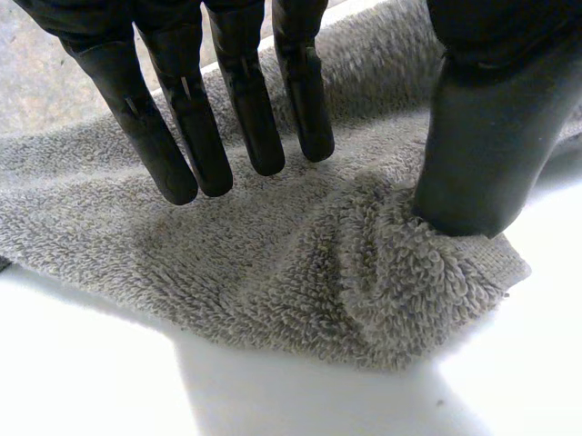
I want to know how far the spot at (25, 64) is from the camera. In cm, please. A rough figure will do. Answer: 57 cm.
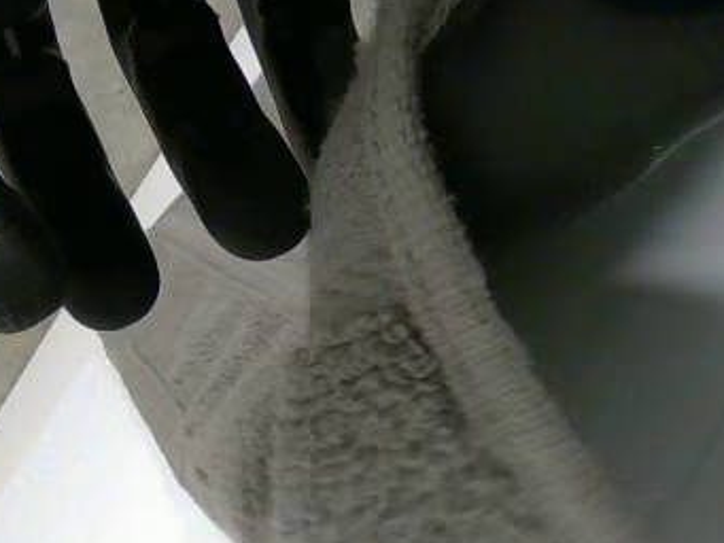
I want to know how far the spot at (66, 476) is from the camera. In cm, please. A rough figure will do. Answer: 38 cm.
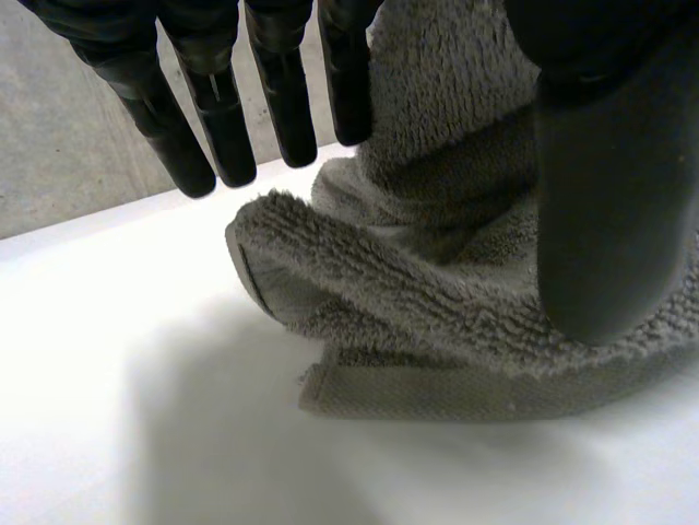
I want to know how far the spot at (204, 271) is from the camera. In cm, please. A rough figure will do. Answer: 42 cm.
